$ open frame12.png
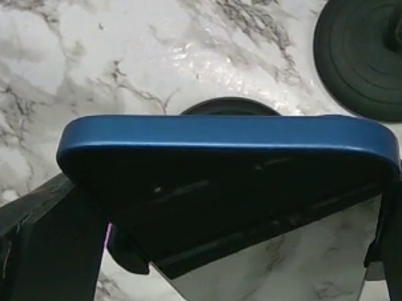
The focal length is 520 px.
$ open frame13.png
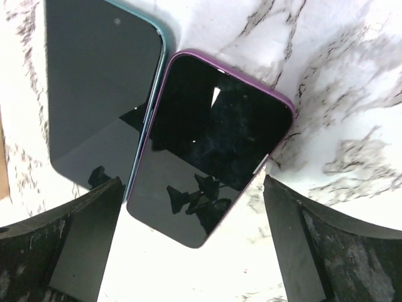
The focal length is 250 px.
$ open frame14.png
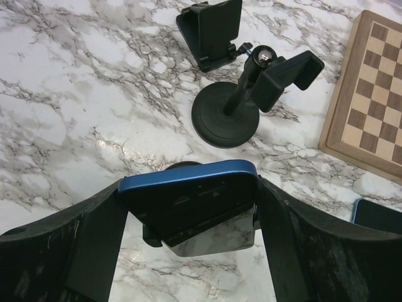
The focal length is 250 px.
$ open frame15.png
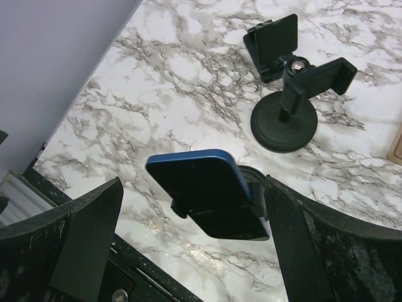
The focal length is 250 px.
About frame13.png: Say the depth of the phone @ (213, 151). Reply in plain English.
Approximately 147 mm.
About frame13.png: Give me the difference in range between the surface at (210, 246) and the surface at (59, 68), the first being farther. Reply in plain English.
That's about 63 mm.
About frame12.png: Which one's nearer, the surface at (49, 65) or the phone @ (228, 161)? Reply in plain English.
The phone @ (228, 161) is in front.
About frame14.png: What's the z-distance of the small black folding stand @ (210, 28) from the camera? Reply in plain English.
356 mm, roughly.
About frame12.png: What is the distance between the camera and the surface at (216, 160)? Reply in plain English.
About 100 mm.
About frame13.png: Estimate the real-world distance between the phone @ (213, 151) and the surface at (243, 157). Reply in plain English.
Roughly 18 mm in a straight line.
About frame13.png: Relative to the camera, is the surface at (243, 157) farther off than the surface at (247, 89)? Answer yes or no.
yes
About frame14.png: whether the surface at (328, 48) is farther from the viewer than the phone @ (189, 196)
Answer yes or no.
yes
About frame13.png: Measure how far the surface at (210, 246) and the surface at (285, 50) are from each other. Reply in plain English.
About 163 mm.
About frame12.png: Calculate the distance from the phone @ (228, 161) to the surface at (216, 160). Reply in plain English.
roughly 2 mm
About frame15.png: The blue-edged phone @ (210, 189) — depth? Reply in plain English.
Somewhere near 196 mm.
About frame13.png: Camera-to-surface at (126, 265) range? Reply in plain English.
269 mm or so.
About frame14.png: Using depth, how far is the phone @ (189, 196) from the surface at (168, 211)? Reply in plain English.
19 mm or so.
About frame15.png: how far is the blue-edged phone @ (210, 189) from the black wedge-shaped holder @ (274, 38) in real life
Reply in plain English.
Straight line: 309 mm.
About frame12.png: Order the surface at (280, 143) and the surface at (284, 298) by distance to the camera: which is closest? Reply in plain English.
The surface at (280, 143) is the nearer one.
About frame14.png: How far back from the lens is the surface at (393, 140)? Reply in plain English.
The camera is 415 mm from the surface at (393, 140).
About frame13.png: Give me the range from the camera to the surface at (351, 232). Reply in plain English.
I'd estimate 68 mm.
